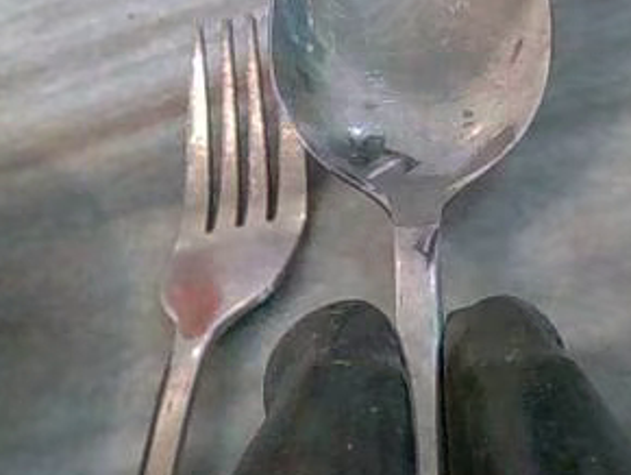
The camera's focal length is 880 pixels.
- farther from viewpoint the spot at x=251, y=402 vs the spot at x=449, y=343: The spot at x=251, y=402
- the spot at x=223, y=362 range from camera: 12.8 cm
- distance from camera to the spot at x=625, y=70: 13.4 cm
